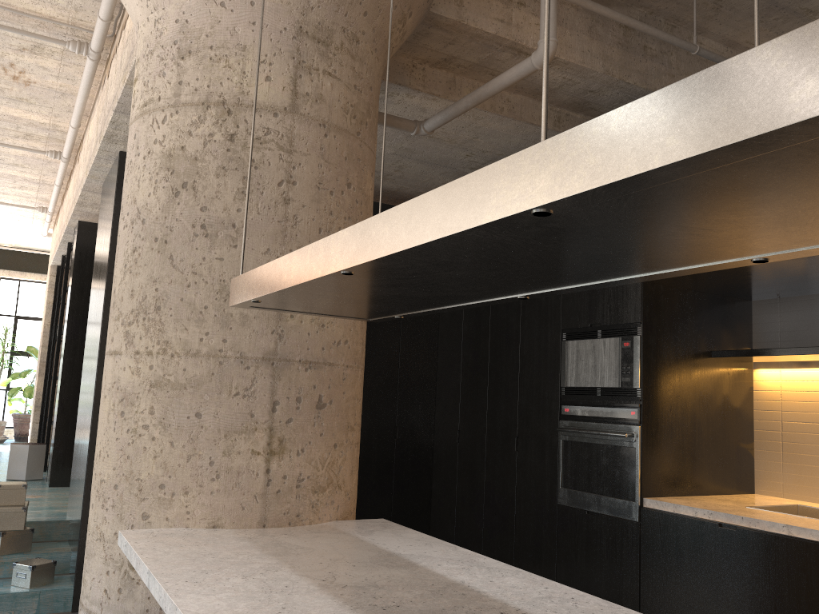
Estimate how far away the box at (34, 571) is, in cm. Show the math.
Edges: (12, 573), (54, 573)
Real size ~ 26.8 cm
Apparent size = 54 - 12 = 42 px
Focal length ~ 710 px
Depth = focal length * real size / apparent size = 710 * 26.8 / 42 = 453.0 cm
